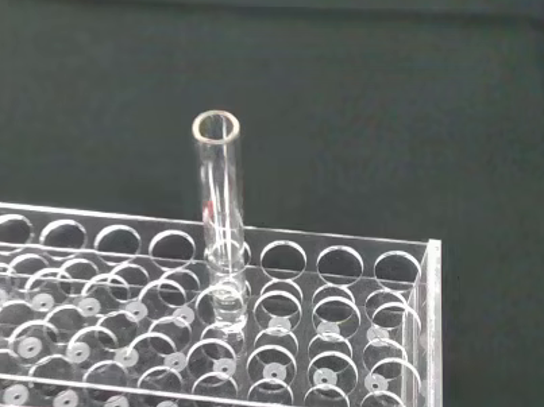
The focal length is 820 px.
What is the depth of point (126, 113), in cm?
48.8
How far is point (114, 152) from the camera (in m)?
0.47
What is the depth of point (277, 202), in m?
0.45
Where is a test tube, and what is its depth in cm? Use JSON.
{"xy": [216, 128], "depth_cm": 28.9}
